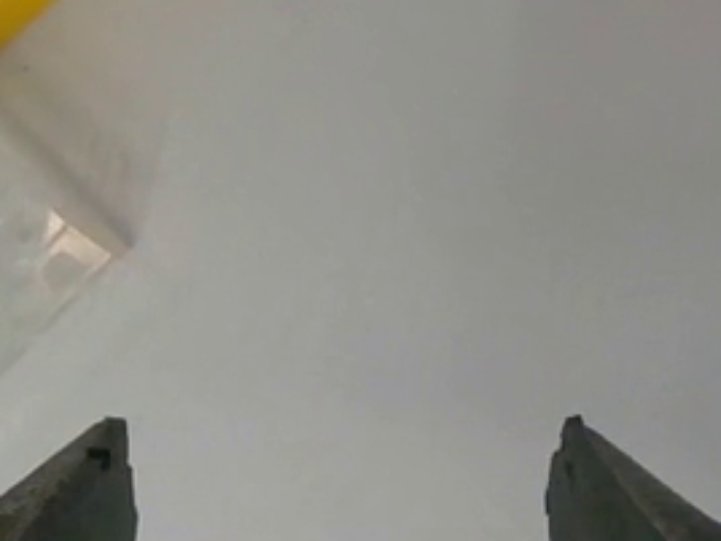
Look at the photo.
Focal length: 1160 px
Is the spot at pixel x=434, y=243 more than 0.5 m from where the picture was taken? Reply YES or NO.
NO
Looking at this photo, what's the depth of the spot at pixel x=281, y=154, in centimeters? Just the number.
32.9
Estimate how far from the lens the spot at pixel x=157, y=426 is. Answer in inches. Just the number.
12.3
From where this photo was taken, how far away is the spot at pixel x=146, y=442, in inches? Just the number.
12.3
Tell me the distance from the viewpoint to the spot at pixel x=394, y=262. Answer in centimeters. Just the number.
31.2
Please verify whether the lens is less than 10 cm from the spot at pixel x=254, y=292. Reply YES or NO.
NO
